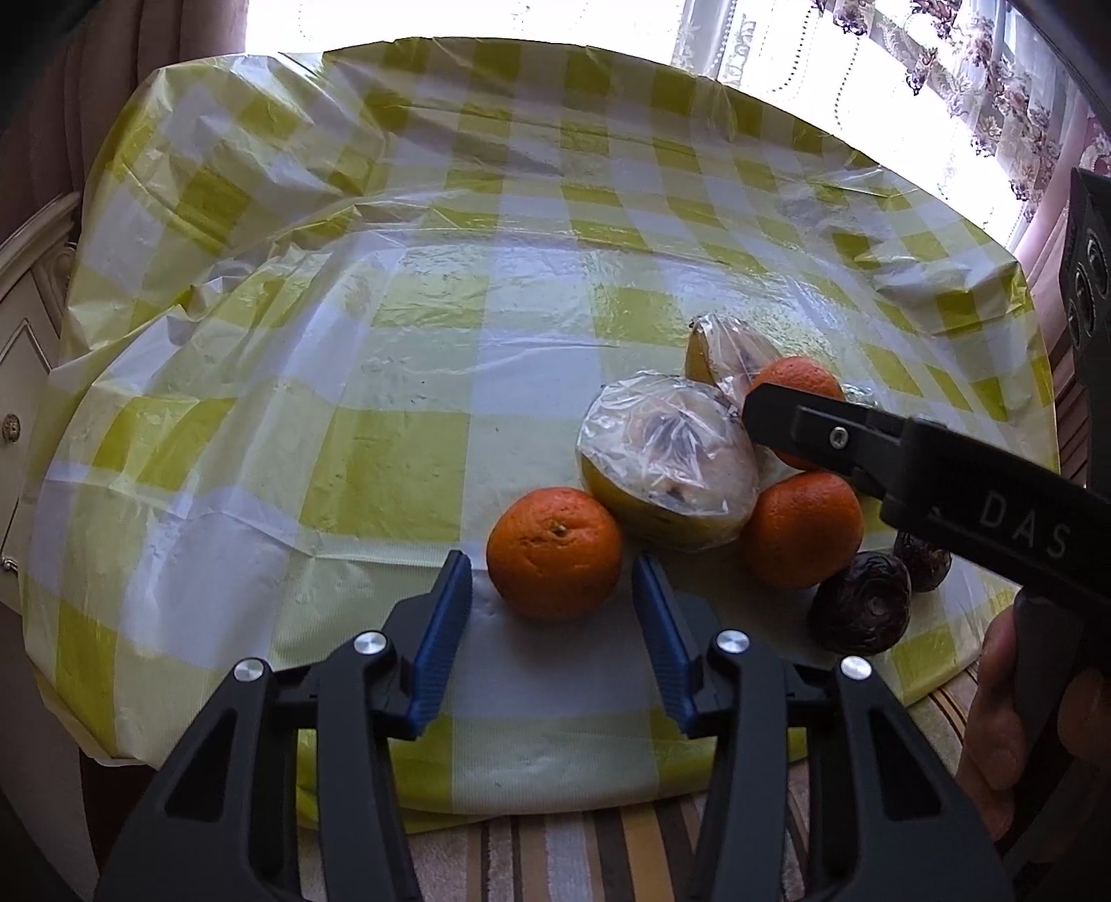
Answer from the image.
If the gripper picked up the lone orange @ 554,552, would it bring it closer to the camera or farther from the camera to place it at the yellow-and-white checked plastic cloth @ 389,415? farther
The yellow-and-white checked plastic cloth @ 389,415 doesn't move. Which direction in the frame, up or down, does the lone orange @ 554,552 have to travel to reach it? up
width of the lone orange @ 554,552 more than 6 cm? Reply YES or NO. NO
